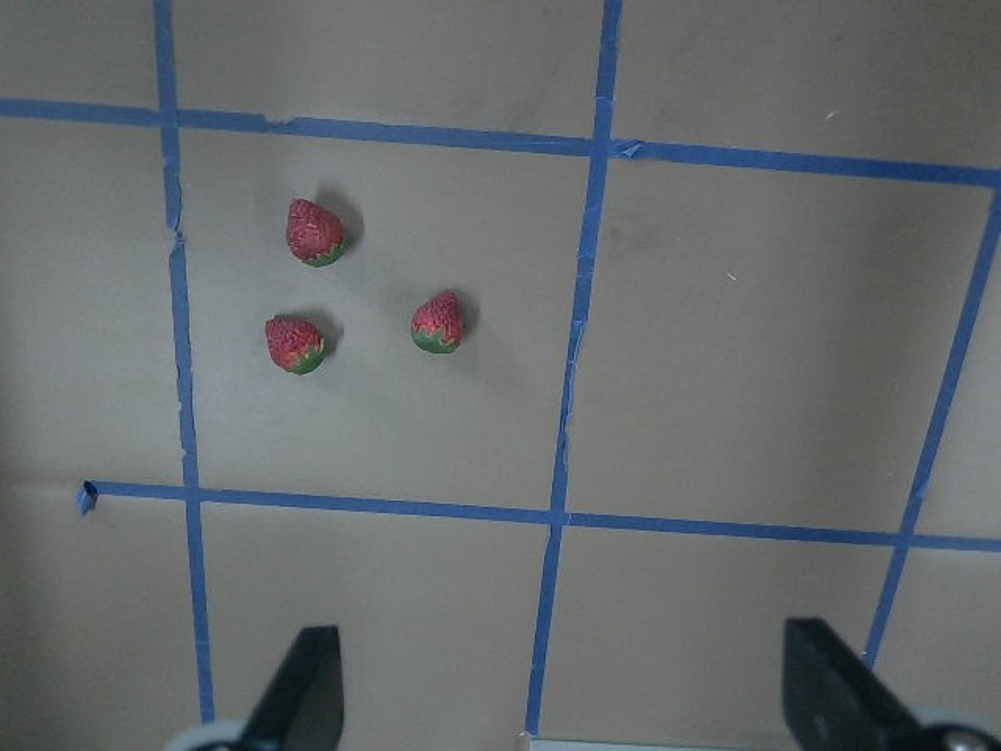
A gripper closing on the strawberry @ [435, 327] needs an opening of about 1.1 in.
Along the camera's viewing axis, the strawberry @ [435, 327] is 16.2 in out.
